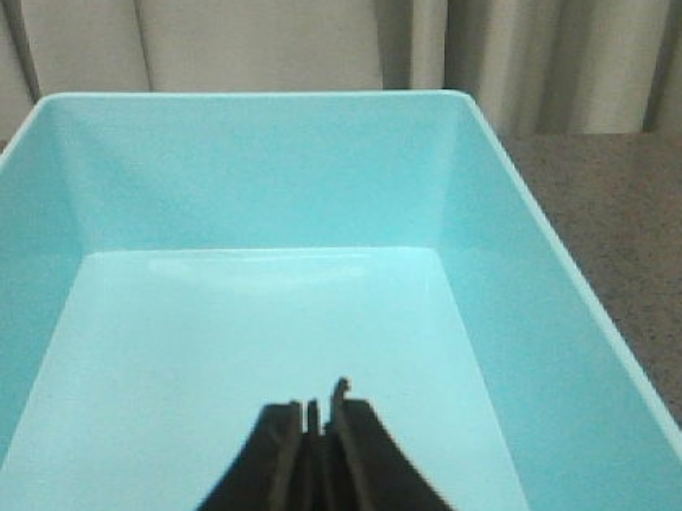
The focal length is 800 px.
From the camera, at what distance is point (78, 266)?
47.2 centimetres

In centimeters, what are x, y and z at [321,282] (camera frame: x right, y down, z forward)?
(-1.1, 1.6, 46.5)

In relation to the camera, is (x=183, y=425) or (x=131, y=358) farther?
(x=131, y=358)

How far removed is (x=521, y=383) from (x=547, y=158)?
33.3 centimetres

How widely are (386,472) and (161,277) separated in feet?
1.266

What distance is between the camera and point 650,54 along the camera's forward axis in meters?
0.660

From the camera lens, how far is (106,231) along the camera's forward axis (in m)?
0.481

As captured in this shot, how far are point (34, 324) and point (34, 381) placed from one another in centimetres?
2.8

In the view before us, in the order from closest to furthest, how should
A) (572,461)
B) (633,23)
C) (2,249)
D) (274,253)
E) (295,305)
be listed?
(572,461) < (2,249) < (295,305) < (274,253) < (633,23)

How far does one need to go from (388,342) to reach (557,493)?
0.462 ft

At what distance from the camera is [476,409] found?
0.375m

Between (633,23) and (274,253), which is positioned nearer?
(274,253)

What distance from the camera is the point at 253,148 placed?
459mm

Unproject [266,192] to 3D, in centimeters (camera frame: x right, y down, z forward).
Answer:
(-4.5, -3.7, 47.4)

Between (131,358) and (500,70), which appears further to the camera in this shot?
(500,70)

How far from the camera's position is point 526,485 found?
1.079 ft

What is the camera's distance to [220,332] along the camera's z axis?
422 millimetres

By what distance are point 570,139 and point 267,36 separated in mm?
258

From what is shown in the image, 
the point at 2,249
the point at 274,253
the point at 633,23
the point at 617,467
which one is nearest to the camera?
the point at 617,467

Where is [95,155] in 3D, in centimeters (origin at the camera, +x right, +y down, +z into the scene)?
(-14.1, -5.7, 45.6)

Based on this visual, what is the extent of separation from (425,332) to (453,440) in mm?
79

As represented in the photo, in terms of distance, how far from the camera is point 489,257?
15.29 inches

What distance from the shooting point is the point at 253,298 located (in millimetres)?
450
